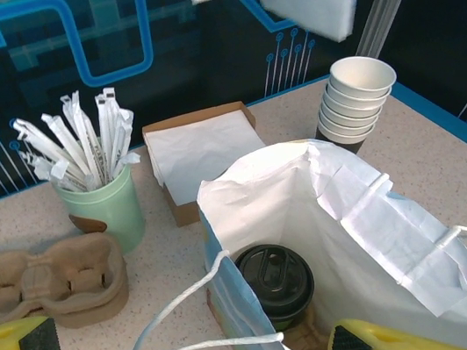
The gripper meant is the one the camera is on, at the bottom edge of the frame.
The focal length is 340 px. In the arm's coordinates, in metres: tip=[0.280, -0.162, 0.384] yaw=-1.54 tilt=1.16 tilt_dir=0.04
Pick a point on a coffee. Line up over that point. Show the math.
Coffee: at (274, 279)
Where the gripper would land: below the image
Error right in the image ≈ 0.080 m
Error up in the image ≈ 0.141 m
Image right, in the arm's axes = (cos(yaw), sin(yaw)) = (cos(-1.54), sin(-1.54)) = (0.031, -1.000)
Image up, in the arm's axes = (-sin(yaw), cos(yaw)) = (1.000, 0.031)
Move = error right * image right + error up * image up = 0.080 * (0.031, -1.000) + 0.141 * (1.000, 0.031) = (0.143, -0.076) m
Target = tip + move = (0.280, -0.162) + (0.143, -0.076) = (0.423, -0.238) m
Length of the move = sqrt(0.143^2 + (-0.076)^2) = 0.162 m
Already lined up (within 0.02 m)? 0.162 >= 0.02, so no
